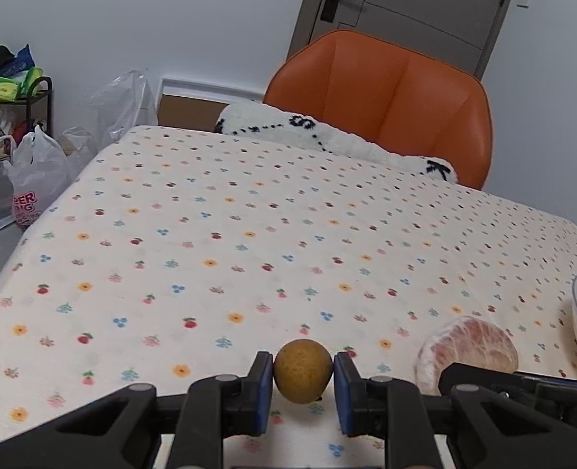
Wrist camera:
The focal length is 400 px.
Please tell me the depth of the spot at x=329, y=260 as seen from the camera.
=> 11.2 inches
From this vantage point, how far off is the spot at x=490, y=66?
=> 61.2 inches
The small round yellow-brown fruit at x=302, y=370 further away than the spot at x=476, y=194? (Y/N)
=> N
Depth order question: does the spot at x=335, y=80 come after the spot at x=370, y=20 going away from the camera? (Y/N)
=> N
